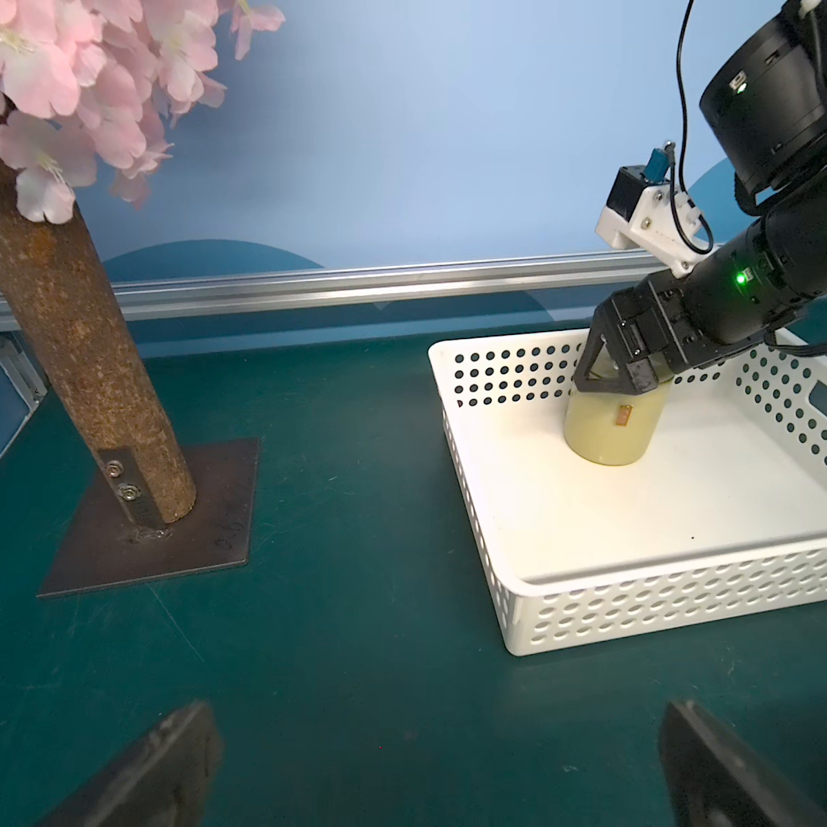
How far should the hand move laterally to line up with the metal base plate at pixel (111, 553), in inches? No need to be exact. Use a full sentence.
For the fingers to line up with the metal base plate at pixel (111, 553), the hand should shift 9 in to the left.
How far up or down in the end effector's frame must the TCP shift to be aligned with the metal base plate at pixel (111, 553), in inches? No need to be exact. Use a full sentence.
The gripper's vertical error to the metal base plate at pixel (111, 553), expressed in its own frame, is 5 in down.
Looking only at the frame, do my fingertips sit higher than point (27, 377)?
Nope.
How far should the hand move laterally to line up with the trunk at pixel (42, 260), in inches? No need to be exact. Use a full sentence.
For the fingers to line up with the trunk at pixel (42, 260), the hand should shift 8 in to the left.
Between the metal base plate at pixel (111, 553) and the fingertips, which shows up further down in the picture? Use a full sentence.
In the picture, the fingertips appear further down.
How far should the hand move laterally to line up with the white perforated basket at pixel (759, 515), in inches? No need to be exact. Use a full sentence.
For the fingers to line up with the white perforated basket at pixel (759, 515), the hand should shift 10 in to the right.
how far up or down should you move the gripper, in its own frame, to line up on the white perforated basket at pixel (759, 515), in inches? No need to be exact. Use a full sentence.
The up/down move of the end effector in its own frame that lines it up with the white perforated basket at pixel (759, 515) is 5 in down.
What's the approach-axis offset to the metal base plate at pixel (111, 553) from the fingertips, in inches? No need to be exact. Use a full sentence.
The axial distance from the jaws to the metal base plate at pixel (111, 553) is 8 in.
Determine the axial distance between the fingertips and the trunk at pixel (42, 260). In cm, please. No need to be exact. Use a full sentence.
The forward offset of the trunk at pixel (42, 260) from the gripper's fingertips along the tool axis is 19 cm.
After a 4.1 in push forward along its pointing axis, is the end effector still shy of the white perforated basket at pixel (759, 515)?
yep
